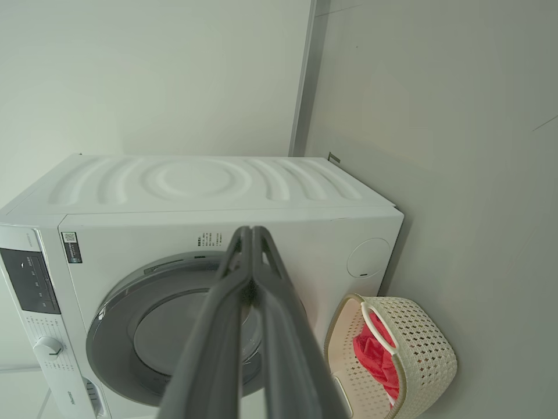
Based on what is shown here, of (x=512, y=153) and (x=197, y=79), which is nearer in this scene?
(x=512, y=153)

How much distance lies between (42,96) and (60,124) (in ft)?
0.234

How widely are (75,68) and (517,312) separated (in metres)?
0.842

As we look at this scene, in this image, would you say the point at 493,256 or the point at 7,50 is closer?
the point at 493,256

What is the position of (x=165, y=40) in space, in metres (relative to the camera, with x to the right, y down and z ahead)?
(-0.249, -0.372, 0.592)

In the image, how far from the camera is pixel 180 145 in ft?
2.382

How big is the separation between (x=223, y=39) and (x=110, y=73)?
0.864 feet

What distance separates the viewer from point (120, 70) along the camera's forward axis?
580 mm

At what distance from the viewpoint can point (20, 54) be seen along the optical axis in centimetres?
53.1

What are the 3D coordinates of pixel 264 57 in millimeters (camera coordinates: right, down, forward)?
(-37, -368, 690)

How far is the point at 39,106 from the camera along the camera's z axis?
589 millimetres

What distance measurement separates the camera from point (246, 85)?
70.0cm

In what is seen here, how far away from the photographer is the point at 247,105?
2.323 feet

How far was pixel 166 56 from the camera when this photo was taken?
0.603 meters

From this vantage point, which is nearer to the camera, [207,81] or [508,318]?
[508,318]

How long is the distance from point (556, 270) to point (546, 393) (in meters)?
0.119

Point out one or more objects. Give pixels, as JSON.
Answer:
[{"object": "red clothes", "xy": [375, 355]}, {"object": "white washing machine", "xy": [195, 186]}, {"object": "cream basket", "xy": [422, 361]}]

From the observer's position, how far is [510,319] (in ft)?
1.046
